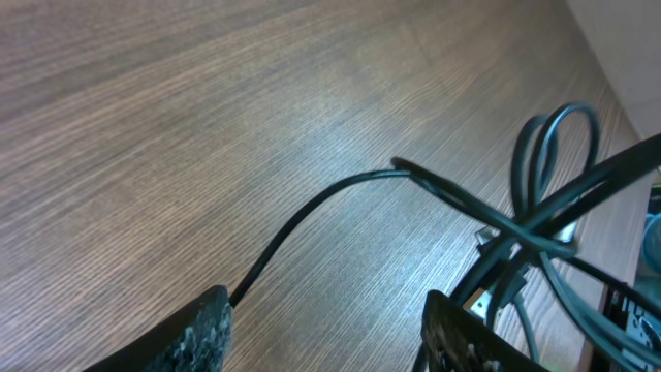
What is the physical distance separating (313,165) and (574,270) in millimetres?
384

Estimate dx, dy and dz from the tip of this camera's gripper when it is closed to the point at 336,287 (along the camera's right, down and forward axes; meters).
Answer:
(0.005, 0.039, 0.145)

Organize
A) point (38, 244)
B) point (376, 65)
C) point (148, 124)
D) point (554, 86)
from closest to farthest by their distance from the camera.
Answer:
1. point (38, 244)
2. point (148, 124)
3. point (376, 65)
4. point (554, 86)

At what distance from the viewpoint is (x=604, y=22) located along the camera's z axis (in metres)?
0.617

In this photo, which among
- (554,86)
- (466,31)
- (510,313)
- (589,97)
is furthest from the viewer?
(589,97)

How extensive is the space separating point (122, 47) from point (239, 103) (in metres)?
0.075

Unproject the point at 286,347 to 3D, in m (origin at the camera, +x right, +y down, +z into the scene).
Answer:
(-0.028, 0.102, 0.212)

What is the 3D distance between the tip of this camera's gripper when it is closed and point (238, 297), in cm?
12.6

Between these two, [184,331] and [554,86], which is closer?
[184,331]

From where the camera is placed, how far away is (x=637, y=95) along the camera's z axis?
0.647 m

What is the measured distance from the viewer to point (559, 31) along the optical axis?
0.573 meters

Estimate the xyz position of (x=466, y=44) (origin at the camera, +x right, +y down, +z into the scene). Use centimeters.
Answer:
(16.4, -17.3, 40.4)

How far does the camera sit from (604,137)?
1.877ft

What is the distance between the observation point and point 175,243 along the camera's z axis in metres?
0.193

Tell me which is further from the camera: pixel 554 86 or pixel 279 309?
pixel 554 86

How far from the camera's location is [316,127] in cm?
26.3

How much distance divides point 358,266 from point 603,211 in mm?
467

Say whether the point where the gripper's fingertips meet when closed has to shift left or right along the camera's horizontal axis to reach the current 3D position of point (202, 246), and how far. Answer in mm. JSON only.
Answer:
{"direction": "left", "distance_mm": 76}

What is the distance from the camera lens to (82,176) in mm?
177

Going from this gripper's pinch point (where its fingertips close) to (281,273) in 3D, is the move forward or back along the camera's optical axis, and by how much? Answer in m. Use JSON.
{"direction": "forward", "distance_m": 0.127}

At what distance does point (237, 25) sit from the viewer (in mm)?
246

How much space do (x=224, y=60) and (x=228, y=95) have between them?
2.7 cm

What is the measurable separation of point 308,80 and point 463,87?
20.5 cm

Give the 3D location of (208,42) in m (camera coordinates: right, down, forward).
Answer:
(-0.086, -0.100, 0.232)

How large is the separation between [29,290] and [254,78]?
0.178 m

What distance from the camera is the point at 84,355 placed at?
16.1 cm
